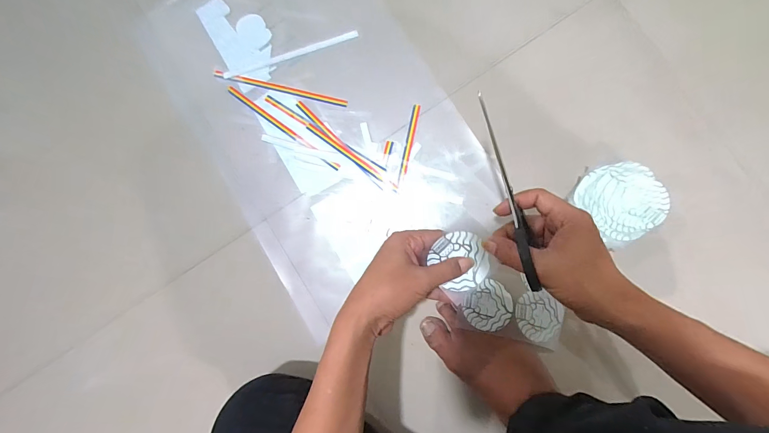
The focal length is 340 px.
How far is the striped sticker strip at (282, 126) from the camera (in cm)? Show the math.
Endpoints: (227, 87), (339, 169)
True size ≈ 21.3 cm
Apparent size = √((339 − 227)² + (169 − 87)²) = 139 px
Distance = focal length × true size ÷ apparent size = 340 × 21.3 ÷ 139 = 52.1 cm
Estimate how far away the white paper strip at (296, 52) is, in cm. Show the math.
Endpoints: (222, 78), (358, 34)
True size ≈ 22.3 cm
Apparent size = √((358 − 222)² + (78 − 34)²) = 143 px
Distance = focal length × true size ÷ apparent size = 340 × 22.3 ÷ 143 = 53.0 cm
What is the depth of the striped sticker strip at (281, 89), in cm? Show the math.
Endpoints: (213, 72), (347, 104)
True size ≈ 21.4 cm
Apparent size = √((347 − 213)² + (104 − 72)²) = 138 px
Distance = focal length × true size ÷ apparent size = 340 × 21.4 ÷ 138 = 52.7 cm
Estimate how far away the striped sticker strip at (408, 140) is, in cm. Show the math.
Endpoints: (417, 104), (401, 183)
True size ≈ 11.9 cm
Apparent size = √((417 − 401)² + (183 − 104)²) = 81 px
Distance = focal length × true size ÷ apparent size = 340 × 11.9 ÷ 81 = 50.0 cm
